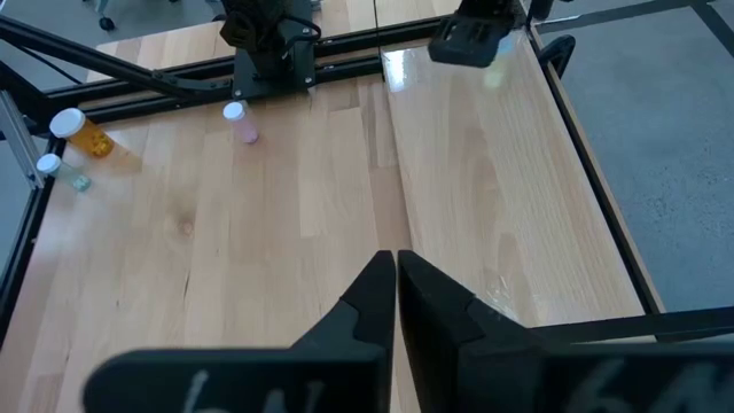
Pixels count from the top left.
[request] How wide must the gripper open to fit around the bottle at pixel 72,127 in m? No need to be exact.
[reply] 0.04m
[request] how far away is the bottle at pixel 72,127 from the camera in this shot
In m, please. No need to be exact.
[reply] 0.51m
